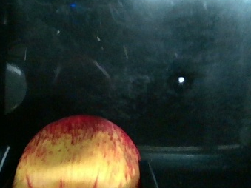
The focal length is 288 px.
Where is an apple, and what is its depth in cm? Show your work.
Position in the image: (74, 182)
Opposite edges: (13, 182), (139, 182)
Apparent span = 139 − 13 = 126 px
True span ≈ 5.5 cm
Distance from the camera = focal length × true span / apparent span = 288 × 5.5 / 126 = 12.6 cm
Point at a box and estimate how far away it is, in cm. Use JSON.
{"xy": [168, 64], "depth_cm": 21.1}
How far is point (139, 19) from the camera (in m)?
0.201
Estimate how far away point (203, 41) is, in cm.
20.7
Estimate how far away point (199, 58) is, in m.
0.211
